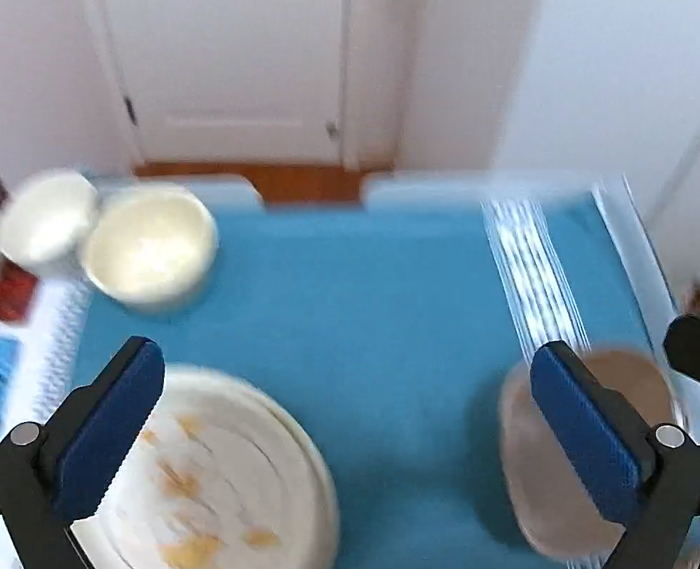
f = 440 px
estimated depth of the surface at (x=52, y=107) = 953 mm
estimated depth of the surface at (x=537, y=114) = 484 mm
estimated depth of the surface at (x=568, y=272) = 453 mm
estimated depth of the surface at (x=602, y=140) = 504 mm
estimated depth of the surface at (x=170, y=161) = 1478 mm
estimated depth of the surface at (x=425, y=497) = 316 mm
